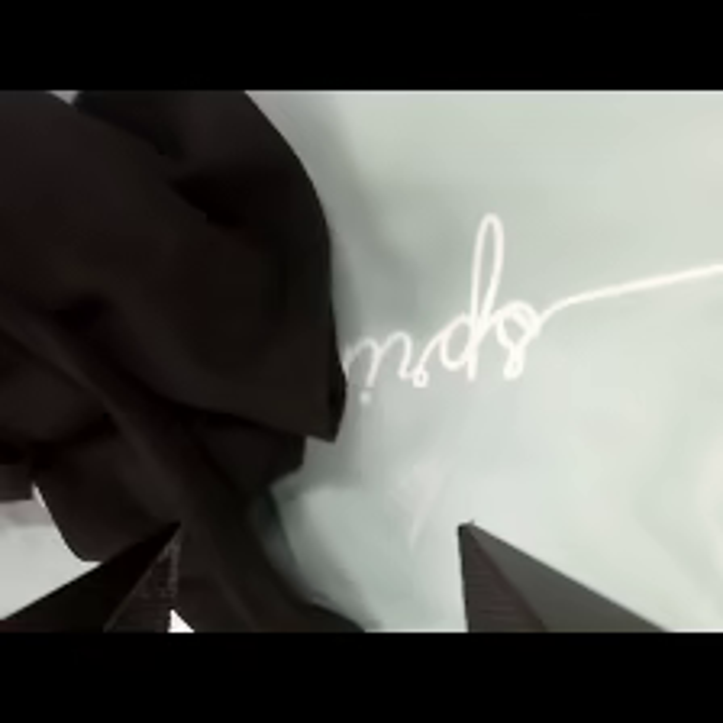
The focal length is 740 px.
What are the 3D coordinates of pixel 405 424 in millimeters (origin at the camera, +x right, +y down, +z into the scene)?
(31, 8, 249)

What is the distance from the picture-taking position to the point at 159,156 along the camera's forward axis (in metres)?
0.24

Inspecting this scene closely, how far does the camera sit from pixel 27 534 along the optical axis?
374mm

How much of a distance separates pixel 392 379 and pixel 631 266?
8.0 cm

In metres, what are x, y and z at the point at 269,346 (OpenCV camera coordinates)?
(-0.015, -0.018, 0.249)

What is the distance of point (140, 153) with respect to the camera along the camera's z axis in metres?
0.24

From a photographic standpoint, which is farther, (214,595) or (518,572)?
(214,595)

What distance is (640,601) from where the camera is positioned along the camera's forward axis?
232mm

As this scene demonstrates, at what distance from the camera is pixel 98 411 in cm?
29.6

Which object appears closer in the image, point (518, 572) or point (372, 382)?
point (518, 572)

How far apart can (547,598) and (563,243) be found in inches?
4.05

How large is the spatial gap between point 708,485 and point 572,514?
0.04 m

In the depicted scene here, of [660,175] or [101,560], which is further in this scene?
[101,560]

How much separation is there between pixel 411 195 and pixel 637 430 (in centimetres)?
9.5

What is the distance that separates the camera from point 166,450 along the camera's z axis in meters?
0.27

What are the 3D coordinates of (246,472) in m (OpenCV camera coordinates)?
(-0.025, 0.026, 0.272)

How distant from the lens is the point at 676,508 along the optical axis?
0.710ft

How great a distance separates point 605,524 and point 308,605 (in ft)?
0.40

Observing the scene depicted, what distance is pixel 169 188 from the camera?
242mm

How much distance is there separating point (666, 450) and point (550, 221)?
7.3cm

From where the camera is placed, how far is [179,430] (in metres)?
0.27
